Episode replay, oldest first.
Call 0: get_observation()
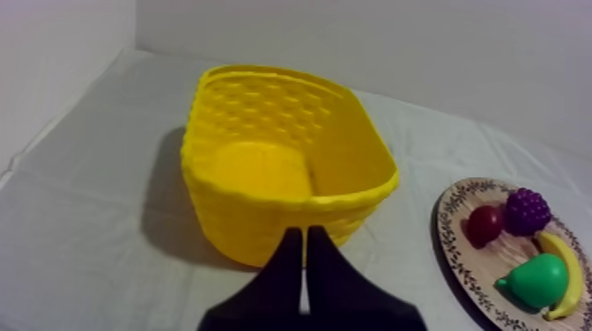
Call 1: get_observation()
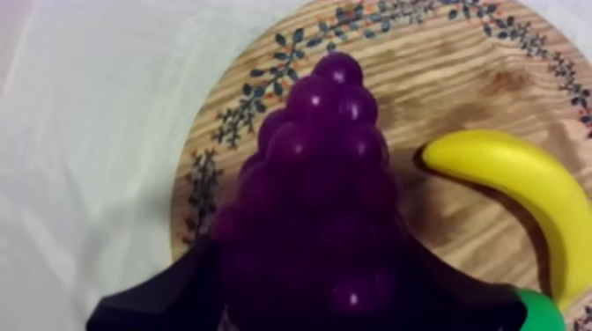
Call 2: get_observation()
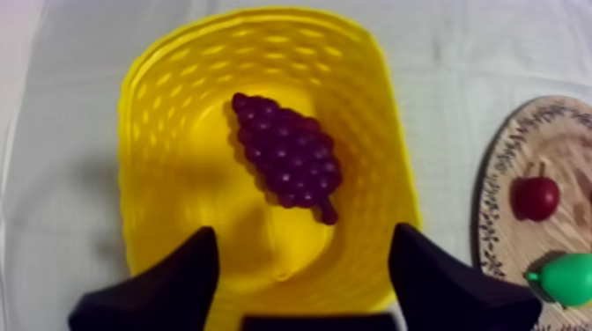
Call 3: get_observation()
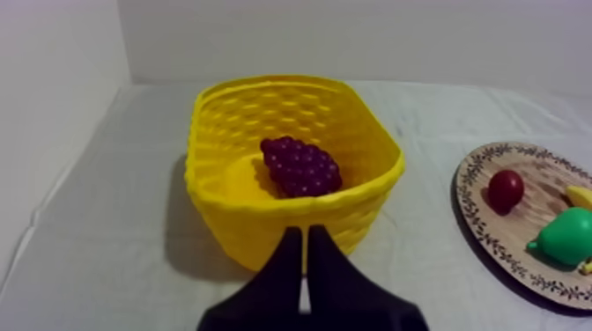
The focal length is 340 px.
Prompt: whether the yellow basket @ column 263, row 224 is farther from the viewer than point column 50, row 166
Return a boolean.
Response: false

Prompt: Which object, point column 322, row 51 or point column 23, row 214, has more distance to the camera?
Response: point column 322, row 51

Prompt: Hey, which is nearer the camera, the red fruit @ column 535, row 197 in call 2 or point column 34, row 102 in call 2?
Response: the red fruit @ column 535, row 197 in call 2

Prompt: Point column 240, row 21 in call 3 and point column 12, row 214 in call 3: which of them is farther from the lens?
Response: point column 240, row 21 in call 3

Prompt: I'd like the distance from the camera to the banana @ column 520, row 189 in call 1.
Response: 14.8 cm

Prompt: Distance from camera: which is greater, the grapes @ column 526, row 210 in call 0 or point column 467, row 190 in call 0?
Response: point column 467, row 190 in call 0

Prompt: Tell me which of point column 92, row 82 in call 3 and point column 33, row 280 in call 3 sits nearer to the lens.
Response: point column 33, row 280 in call 3

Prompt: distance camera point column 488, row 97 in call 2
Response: 34.6 cm

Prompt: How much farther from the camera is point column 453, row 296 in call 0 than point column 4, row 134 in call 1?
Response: 9.8 cm

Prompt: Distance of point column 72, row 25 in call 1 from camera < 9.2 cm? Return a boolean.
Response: false

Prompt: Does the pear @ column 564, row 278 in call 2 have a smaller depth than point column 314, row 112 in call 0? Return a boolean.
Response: true

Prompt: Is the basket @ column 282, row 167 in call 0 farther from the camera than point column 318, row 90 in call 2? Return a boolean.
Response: true

